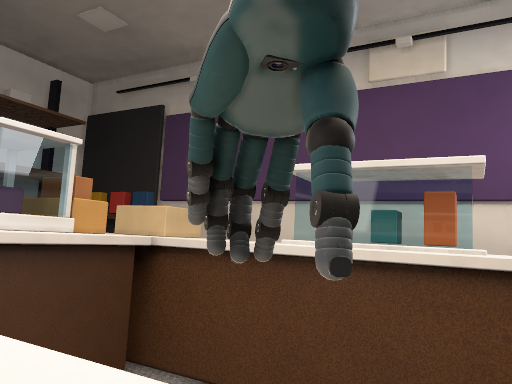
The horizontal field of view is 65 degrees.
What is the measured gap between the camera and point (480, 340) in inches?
81.62

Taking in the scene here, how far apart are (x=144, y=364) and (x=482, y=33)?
3975 millimetres

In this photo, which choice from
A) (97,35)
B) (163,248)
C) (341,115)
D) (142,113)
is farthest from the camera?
(142,113)

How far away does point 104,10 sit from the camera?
12.939 feet

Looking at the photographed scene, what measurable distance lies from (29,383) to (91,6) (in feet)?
13.721

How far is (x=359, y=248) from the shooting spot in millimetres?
2422

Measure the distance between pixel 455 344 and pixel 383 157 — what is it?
195.8cm

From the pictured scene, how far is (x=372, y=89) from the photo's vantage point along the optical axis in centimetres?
384.5

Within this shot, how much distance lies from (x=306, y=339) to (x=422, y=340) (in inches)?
27.12

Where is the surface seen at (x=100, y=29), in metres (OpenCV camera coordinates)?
(-1.698, -1.774, 4.347)

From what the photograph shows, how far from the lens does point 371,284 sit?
2370 millimetres

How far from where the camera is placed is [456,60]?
356.1 cm

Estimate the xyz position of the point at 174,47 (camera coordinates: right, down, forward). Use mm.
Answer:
(-958, -1698, 4678)

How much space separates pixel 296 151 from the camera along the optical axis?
0.260 metres

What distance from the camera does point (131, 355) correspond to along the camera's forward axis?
319.3 centimetres

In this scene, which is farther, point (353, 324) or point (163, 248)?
point (163, 248)

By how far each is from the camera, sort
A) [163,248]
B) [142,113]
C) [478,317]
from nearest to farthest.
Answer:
1. [478,317]
2. [163,248]
3. [142,113]

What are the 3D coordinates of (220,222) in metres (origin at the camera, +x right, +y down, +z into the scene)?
(-0.024, 0.021, 0.269)

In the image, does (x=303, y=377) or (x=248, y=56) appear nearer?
(x=248, y=56)

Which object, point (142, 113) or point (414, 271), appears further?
point (142, 113)

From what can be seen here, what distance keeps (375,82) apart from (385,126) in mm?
481

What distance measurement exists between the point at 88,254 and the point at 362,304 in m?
1.828

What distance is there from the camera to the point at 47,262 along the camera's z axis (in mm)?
2456
